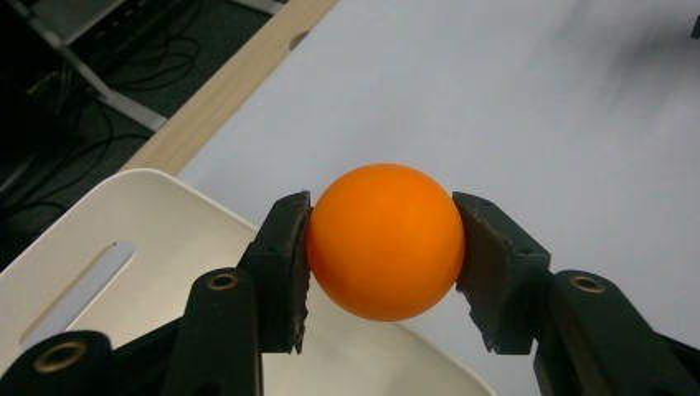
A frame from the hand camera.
From where the picture was taken, the orange ball near <383, 241> is about 7.4 cm away.
In this image, the depth of the surface at <88, 322> is roughly 24.8 cm.
The surface at <517, 160> and the orange ball near <383, 241> are 32.3 cm apart.
